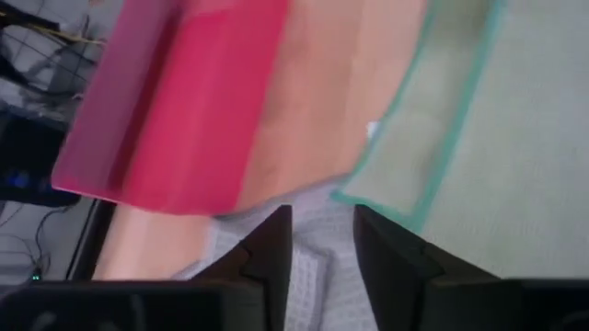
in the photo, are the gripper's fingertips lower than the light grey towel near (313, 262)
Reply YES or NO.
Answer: NO
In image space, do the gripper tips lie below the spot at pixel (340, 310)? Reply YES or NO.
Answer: NO
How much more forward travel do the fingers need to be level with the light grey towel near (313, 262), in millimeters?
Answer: About 66 mm
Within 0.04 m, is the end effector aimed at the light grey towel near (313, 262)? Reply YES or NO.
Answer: NO
